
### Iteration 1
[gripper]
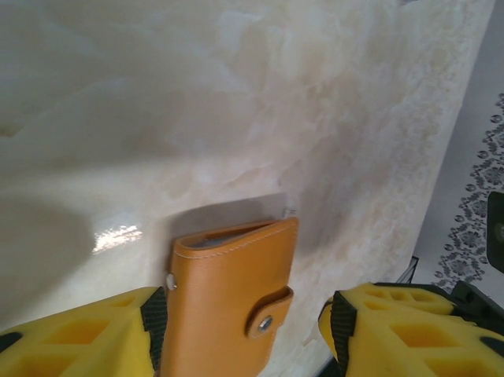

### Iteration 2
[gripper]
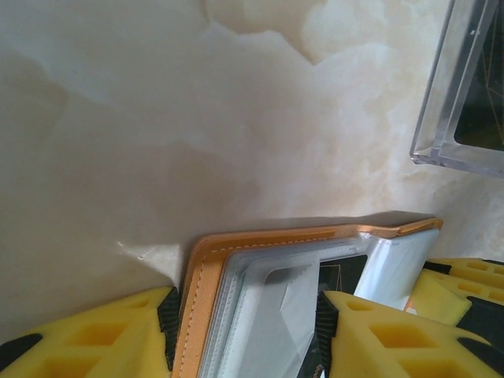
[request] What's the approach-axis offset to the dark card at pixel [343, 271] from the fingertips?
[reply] about 0.028 m
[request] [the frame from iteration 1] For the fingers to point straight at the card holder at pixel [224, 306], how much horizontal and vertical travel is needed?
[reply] left: 0.011 m, down: 0.032 m
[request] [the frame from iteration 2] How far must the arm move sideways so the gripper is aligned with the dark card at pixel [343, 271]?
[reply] right: 0.038 m
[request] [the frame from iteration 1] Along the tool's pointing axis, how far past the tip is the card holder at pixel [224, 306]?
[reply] about 0.029 m
